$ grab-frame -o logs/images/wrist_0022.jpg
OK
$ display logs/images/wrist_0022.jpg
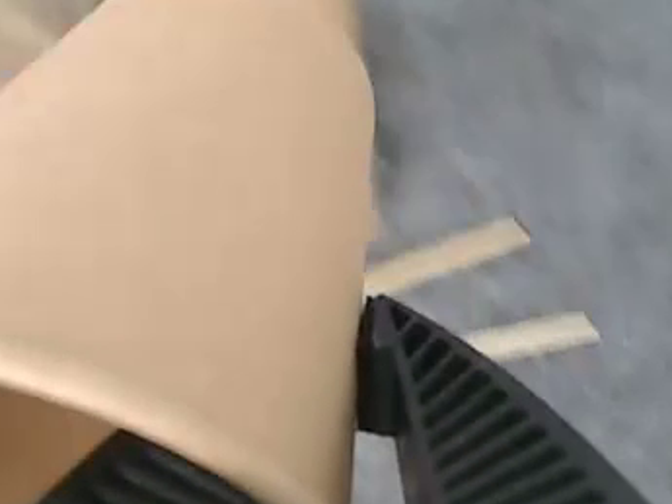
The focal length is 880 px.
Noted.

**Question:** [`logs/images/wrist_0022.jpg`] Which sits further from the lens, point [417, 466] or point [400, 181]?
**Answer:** Point [400, 181].

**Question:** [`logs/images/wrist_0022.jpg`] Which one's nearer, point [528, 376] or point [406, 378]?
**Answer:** Point [406, 378].

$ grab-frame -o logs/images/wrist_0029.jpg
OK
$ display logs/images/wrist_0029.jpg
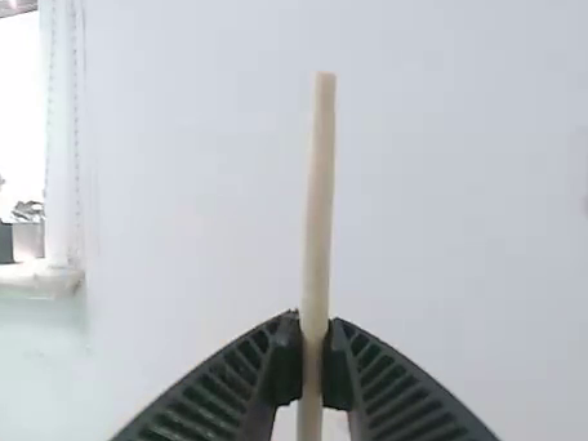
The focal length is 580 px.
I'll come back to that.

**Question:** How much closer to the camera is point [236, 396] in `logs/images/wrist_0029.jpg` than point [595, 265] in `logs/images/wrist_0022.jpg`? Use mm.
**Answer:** 203 millimetres.

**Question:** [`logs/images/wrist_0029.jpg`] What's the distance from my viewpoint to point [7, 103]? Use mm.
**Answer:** 786 millimetres.

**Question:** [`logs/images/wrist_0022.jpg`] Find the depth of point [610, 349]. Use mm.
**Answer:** 302 millimetres.

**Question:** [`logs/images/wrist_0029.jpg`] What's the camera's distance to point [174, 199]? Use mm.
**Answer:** 578 millimetres.

